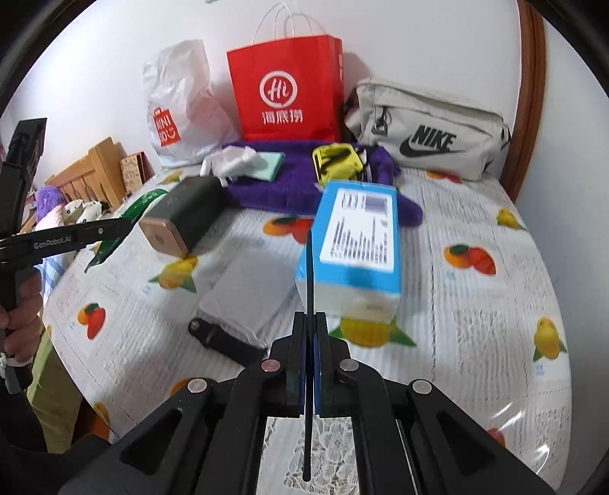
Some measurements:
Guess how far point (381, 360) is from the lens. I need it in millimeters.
189 millimeters

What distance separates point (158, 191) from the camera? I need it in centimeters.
19.9 centimeters

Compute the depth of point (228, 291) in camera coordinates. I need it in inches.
10.0 inches

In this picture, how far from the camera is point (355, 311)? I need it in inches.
8.2 inches

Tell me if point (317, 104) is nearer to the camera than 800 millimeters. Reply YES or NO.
YES

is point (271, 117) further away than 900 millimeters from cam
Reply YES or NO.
NO

